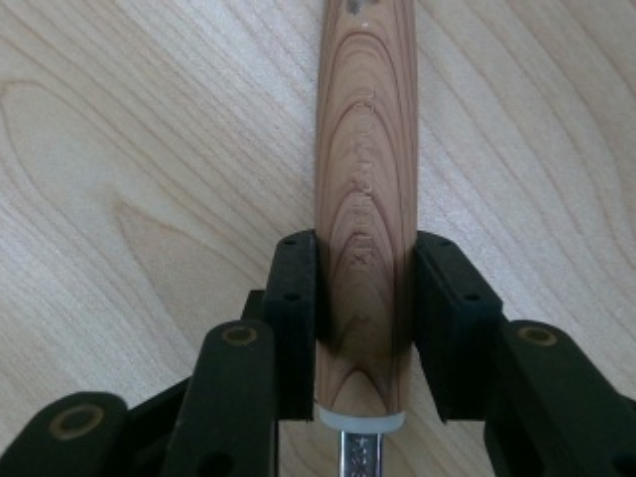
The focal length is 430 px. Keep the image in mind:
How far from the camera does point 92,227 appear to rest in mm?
114

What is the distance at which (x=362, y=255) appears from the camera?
0.088 m

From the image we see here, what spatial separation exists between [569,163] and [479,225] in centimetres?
2.8

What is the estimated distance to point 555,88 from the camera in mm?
110

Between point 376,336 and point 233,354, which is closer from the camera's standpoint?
point 233,354

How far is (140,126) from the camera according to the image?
0.369 ft

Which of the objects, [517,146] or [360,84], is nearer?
[360,84]

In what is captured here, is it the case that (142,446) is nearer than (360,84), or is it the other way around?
(142,446)

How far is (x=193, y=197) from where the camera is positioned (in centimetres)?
11.3

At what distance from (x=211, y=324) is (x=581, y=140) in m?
0.108

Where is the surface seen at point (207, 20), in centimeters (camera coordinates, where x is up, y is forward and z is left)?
(5.6, 11.1, 2.8)

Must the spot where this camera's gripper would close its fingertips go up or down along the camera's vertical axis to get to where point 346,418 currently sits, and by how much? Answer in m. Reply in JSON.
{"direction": "down", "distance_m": 0.029}

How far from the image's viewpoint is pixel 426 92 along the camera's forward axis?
4.35 inches

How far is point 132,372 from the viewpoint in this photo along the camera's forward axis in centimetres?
11.6

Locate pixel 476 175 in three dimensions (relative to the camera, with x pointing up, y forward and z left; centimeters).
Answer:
(1.6, 11.1, -4.1)

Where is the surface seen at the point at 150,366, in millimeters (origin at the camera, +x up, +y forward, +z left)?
(-34, 116, 45)

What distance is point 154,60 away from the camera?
111 mm

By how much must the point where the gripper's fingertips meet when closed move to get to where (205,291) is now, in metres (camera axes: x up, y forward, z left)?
(-0.005, 0.002, 0.041)

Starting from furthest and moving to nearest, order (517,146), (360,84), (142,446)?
(517,146) → (360,84) → (142,446)

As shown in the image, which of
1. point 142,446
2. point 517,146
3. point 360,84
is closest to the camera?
point 142,446

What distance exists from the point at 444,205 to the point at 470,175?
0.010 meters

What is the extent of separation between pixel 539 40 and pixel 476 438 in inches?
4.18

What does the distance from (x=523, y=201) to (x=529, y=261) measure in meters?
0.016

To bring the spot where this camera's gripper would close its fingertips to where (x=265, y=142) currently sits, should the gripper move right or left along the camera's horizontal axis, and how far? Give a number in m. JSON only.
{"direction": "left", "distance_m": 0.025}

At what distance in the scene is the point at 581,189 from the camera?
11.1 centimetres

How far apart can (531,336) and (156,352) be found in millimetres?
92

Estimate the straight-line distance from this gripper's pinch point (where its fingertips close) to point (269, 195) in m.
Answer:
0.031
